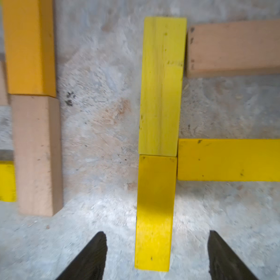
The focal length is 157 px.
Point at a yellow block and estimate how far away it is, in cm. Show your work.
Pixel: (154, 213)
Endpoints: (136, 212), (173, 214)
Span in pixels = √((173 - 136)² + (214 - 212)²) = 37 px
Actual span ≈ 3.0 cm
Distance from the camera = focal length · actual span / span in pixels = 157 · 3.0 / 37 = 12.7 cm
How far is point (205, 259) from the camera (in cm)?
14.6
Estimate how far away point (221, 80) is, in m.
0.13
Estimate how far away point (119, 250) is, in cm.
15.0
